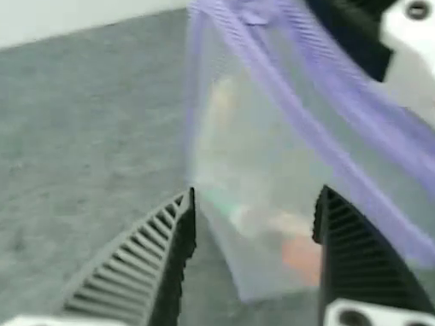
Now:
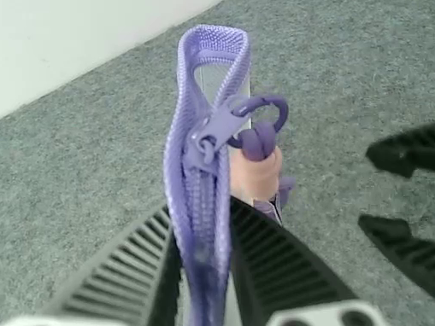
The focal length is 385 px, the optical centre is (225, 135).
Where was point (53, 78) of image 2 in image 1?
[69, 20]
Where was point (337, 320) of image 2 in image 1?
on the gripper
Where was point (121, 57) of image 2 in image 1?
[144, 17]
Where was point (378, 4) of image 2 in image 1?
hidden
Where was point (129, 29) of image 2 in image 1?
out of view
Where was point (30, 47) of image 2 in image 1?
out of view
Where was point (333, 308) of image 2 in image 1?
on the gripper
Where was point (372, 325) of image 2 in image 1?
on the gripper
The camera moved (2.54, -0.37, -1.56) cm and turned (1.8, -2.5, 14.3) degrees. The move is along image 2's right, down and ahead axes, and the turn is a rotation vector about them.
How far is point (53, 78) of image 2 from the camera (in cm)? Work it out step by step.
Same point in image 1: (69, 20)
Lens distortion: small
Without the rotation = (69, 20) rotated by (-1.8, 2.5, -14.3) degrees = (68, 74)
Disparity in x = 68 - 53 = 15 px
Pixels from centre = 68 - 225 = -157 px
Depth = (focal length · move right - pixels from centre · move ahead) / disparity = (385 · 2.54 - (-157) · (-1.56)) / 15 = (977.9 - 244.92) / 15 = 732.98 / 15 = 48.9 cm
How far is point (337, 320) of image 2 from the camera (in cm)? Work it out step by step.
Same point in image 1: it moves with the camera, so can't triangulate
Depth ≈ 7.3 cm
